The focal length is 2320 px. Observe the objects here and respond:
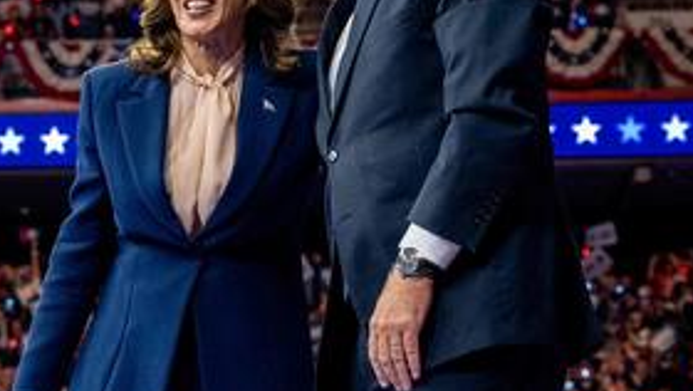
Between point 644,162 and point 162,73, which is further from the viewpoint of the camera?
point 644,162

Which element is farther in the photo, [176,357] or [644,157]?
[644,157]

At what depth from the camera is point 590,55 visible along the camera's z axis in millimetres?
21640

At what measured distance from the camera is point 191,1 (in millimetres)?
3903

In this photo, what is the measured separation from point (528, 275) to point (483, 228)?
4.1 inches

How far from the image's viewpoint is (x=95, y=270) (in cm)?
396

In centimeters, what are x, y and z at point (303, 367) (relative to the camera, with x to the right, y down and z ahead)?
(-7, 29, 384)

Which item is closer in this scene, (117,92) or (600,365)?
(117,92)

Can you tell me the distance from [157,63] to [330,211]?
0.53 m

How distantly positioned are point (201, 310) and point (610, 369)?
1390 centimetres

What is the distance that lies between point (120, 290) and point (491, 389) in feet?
2.62

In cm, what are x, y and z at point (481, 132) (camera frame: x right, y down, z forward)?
(19, -9, 335)

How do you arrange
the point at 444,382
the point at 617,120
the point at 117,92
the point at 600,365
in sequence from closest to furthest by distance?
the point at 444,382 → the point at 117,92 → the point at 600,365 → the point at 617,120

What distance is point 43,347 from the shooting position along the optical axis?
3.88 meters

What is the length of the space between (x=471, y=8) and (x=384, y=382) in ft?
1.85

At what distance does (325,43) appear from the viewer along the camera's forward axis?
373cm

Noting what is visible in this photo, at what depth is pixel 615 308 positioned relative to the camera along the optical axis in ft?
64.3

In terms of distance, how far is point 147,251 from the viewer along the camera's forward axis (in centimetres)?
385

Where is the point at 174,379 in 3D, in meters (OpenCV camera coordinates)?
(-0.28, 0.30, 3.76)

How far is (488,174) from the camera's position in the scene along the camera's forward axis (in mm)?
3337

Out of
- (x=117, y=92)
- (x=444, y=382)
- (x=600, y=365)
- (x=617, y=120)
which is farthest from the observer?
(x=617, y=120)

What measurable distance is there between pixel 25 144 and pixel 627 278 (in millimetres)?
6229

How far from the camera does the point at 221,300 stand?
3796mm
